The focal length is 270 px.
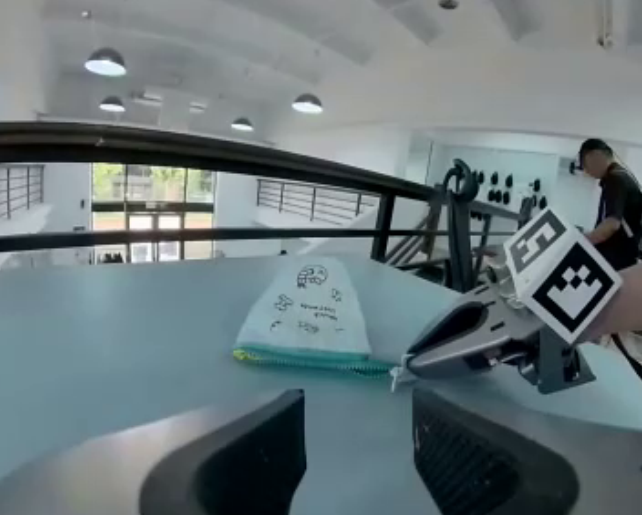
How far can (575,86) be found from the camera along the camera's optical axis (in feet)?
7.631

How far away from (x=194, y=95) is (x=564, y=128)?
680.9 centimetres

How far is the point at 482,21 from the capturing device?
274.4 cm

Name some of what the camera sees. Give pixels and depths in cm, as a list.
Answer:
- pouch [307,320]: 31.5 cm

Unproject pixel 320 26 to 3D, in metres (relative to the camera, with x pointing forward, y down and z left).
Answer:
(3.875, -3.882, 0.133)

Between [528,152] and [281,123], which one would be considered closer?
[528,152]

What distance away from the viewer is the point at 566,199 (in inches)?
142.69

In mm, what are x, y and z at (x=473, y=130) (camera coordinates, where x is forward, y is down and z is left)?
(3622, -1986, -2298)

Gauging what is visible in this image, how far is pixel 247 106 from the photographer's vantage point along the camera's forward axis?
629.5 centimetres

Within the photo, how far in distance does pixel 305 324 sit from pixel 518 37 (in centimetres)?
491.6

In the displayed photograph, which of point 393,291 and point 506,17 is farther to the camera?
point 506,17

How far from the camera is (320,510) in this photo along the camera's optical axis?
0.134 metres

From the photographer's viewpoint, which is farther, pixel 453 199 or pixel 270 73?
pixel 270 73

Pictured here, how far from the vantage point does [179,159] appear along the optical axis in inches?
23.76

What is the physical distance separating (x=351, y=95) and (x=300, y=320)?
6.078 meters

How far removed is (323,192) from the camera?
6.196m

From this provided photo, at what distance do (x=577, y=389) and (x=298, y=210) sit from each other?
21.577 feet

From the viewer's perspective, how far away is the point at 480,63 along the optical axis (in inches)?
128.96
